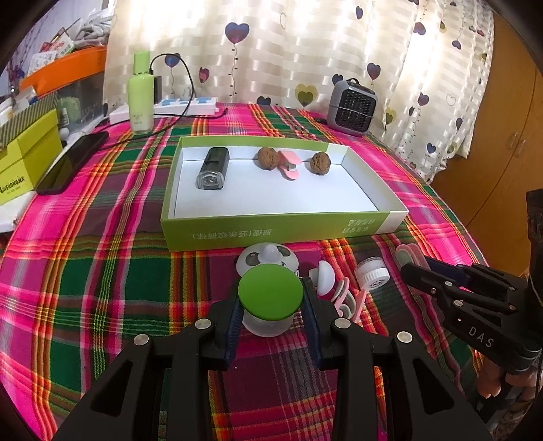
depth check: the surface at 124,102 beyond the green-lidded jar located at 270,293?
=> yes
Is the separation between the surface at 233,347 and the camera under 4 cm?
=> no
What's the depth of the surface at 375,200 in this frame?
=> approximately 0.246 m
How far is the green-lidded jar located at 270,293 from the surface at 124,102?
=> approximately 0.636 m
